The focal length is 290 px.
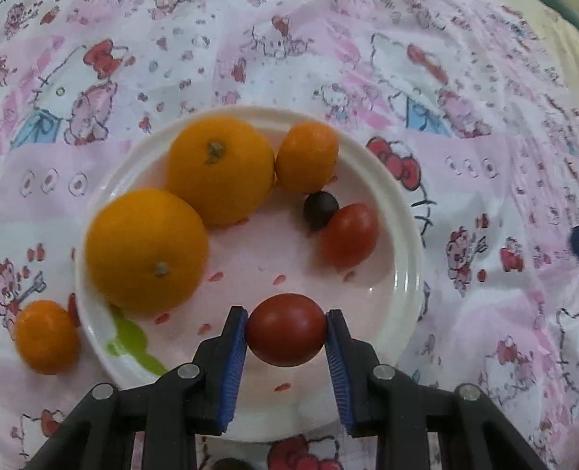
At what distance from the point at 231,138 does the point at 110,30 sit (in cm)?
23.7

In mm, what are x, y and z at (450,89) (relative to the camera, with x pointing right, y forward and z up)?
(167, 241, 152)

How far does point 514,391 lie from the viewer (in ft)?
0.513

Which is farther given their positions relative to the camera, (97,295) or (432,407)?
(97,295)

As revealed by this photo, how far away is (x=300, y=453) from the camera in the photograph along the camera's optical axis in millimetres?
137

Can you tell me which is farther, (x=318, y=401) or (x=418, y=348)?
(x=418, y=348)

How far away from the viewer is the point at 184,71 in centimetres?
19.3

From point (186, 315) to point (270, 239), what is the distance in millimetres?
68

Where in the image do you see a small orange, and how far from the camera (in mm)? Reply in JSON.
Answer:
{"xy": [307, 157], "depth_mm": 159}

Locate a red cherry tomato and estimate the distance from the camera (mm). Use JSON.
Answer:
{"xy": [350, 233], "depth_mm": 158}

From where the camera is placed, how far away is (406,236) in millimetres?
167

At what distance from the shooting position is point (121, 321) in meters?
0.135

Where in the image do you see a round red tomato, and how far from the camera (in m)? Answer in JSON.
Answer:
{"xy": [285, 328], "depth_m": 0.102}

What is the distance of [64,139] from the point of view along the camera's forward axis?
159mm

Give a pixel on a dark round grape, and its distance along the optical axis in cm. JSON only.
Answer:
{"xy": [319, 209], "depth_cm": 17.6}

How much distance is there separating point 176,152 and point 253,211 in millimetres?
55

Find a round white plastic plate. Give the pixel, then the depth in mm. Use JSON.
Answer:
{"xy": [405, 242], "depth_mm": 166}

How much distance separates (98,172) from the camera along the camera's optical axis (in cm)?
16.4

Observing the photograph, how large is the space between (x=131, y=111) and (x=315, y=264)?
173mm

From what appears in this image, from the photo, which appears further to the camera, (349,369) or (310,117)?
(310,117)

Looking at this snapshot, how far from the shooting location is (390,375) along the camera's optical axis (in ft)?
0.236

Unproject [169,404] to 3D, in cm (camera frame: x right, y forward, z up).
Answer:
(-3.0, 5.9, -4.2)
